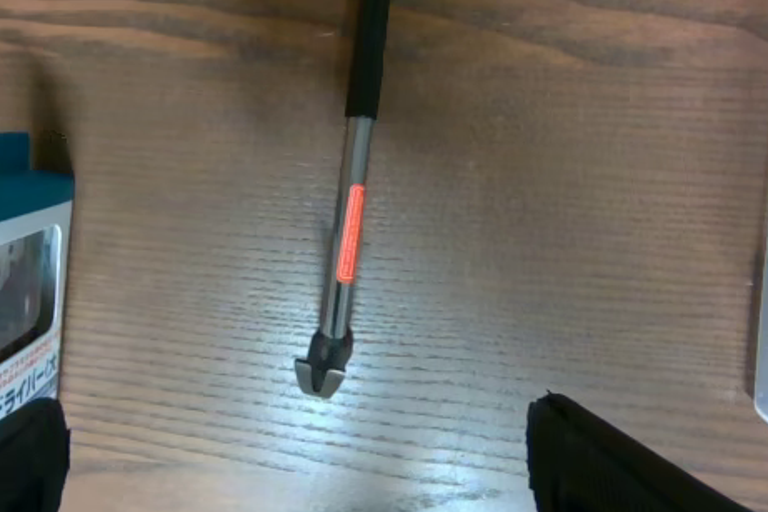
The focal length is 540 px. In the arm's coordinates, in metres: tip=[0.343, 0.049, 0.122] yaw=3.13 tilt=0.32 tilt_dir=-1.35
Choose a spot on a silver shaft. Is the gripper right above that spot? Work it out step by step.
Silver shaft: at (337, 302)
Going straight down, the gripper lands at: (332, 282)
Offset right in the image: about 0.001 m
Offset up in the image: about -0.007 m
Image right, in the arm's axes = (cos(yaw), sin(yaw)) = (cos(3.13), sin(3.13)) = (-1.000, 0.012)
Image up, in the arm's axes = (-sin(yaw), cos(yaw)) = (-0.012, -1.000)
Move = offset right * image right + offset up * image up = 0.001 * (-1.000, 0.012) + (-0.007) * (-0.012, -1.000) = (-0.001, 0.007) m
Target = tip + move = (0.343, 0.049) + (-0.001, 0.007) = (0.342, 0.056) m
Distance to move = sqrt((-0.001)^2 + 0.007^2) = 0.007 m
Lined up (within 0.02 m)? 0.007 < 0.02, so yes
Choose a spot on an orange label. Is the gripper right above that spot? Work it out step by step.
Orange label: at (355, 199)
Going straight down, the gripper lands at: (332, 282)
Offset right in the image: about 0.008 m
Offset up in the image: about 0.030 m
Image right, in the arm's axes = (cos(yaw), sin(yaw)) = (cos(3.13), sin(3.13)) = (-1.000, 0.012)
Image up, in the arm's axes = (-sin(yaw), cos(yaw)) = (-0.012, -1.000)
Move = offset right * image right + offset up * image up = 0.008 * (-1.000, 0.012) + 0.030 * (-0.012, -1.000) = (-0.008, -0.030) m
Target = tip + move = (0.343, 0.049) + (-0.008, -0.030) = (0.335, 0.019) m
Distance to move = sqrt((-0.008)^2 + (-0.030)^2) = 0.031 m
Lined up (within 0.02 m)? 0.031 >= 0.02, so no
